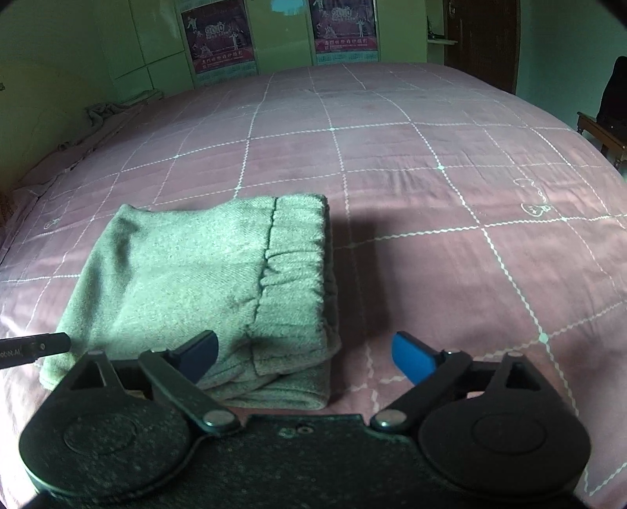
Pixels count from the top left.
A straight line from the pink checked bedspread near <431, 196> to pixel <72, 170> would be 988 mm long.
Taking depth into account, pixel <89, 208> and pixel <95, 369> are 548 mm apart.
Along the camera's viewing axis, the pink checked bedspread near <431, 196> is 310 mm out.
As for pixel <274, 359> and pixel <72, 170>, the farther away is pixel <72, 170>.
When pixel <95, 369> and pixel <540, 290> are compared by distance to the camera, the closer is pixel <95, 369>.
